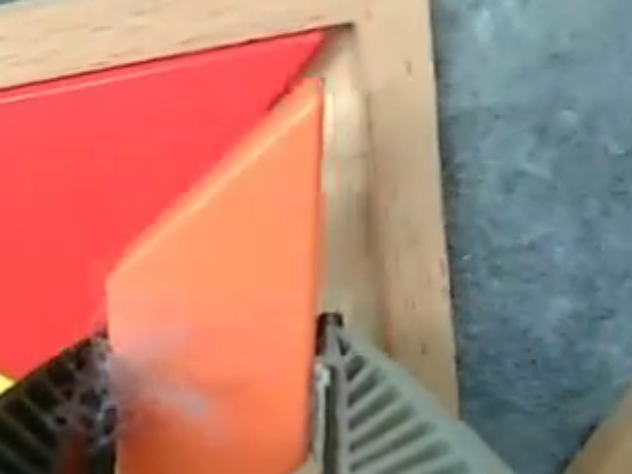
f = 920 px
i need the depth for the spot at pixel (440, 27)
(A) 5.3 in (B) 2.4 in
A
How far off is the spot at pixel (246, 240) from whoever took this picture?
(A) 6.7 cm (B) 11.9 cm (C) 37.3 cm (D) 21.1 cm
B
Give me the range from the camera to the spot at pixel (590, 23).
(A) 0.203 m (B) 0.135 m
B
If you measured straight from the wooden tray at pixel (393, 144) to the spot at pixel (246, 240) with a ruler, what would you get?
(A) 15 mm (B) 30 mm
B
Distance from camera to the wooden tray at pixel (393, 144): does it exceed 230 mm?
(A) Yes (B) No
B
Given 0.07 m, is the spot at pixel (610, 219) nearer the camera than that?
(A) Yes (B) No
B
